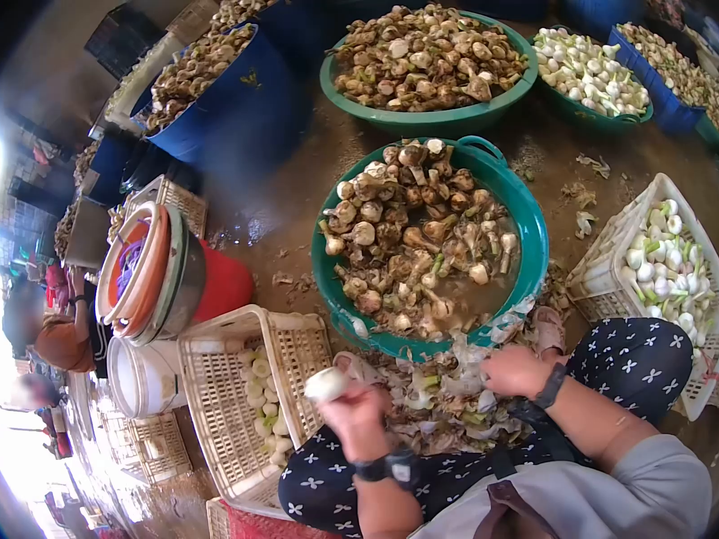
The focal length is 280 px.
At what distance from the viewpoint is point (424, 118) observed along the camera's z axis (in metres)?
0.64

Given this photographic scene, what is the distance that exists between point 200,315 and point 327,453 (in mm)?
578

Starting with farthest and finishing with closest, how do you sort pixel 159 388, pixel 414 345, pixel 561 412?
pixel 159 388 > pixel 414 345 > pixel 561 412

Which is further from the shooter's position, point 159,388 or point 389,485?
point 159,388

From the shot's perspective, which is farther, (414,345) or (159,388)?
(159,388)

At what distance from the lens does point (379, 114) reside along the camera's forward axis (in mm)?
689

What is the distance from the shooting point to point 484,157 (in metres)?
0.60

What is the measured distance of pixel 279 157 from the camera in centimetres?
102.1

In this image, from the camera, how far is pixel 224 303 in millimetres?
746

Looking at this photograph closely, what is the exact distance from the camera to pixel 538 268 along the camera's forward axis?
1.737 ft

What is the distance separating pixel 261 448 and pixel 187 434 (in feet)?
2.02

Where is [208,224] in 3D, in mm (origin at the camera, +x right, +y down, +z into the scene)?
(-681, -201, 1096)

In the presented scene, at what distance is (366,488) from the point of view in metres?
0.29

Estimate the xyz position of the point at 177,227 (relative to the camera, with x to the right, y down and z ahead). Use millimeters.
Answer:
(-435, -101, 547)

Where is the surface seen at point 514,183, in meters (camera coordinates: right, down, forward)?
(0.372, -0.210, 0.568)

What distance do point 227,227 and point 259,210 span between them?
0.585 feet

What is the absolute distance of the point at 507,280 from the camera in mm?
603

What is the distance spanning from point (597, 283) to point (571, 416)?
0.36m

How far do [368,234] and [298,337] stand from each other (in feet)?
1.00

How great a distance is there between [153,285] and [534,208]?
870mm

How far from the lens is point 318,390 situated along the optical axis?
0.38 meters

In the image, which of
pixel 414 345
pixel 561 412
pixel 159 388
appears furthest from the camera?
pixel 159 388
